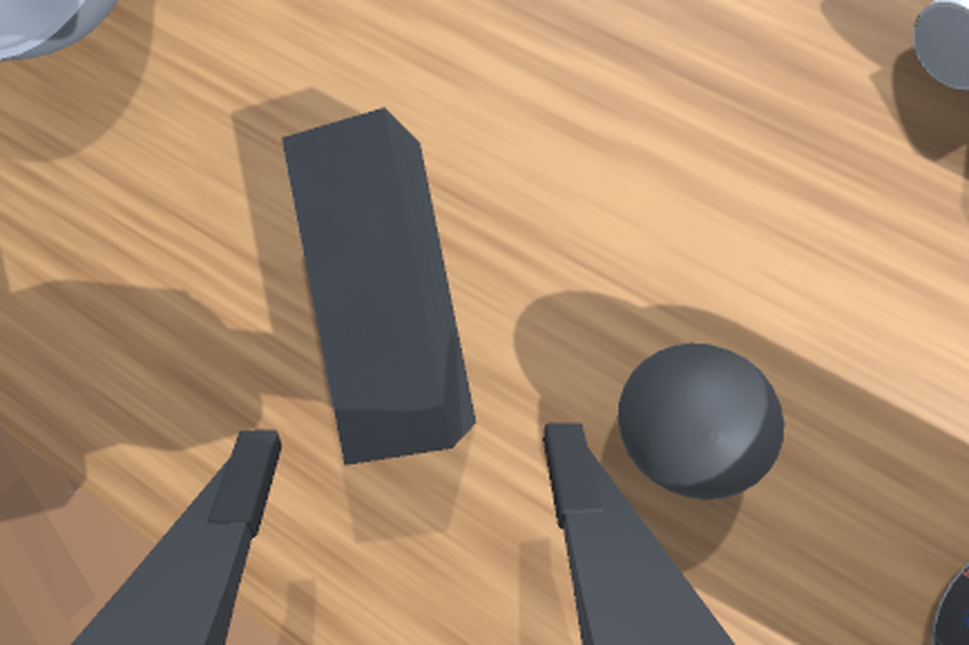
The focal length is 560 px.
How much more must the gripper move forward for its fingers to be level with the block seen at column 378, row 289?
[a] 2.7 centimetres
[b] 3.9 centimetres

[b]

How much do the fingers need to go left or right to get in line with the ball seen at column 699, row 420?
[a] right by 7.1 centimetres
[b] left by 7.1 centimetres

[a]

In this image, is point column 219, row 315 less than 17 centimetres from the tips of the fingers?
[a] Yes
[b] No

[a]

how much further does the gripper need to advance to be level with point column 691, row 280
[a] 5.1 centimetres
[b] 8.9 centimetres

[a]

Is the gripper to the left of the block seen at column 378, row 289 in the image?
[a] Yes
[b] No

[b]

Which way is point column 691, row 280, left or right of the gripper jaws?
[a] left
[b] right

[b]

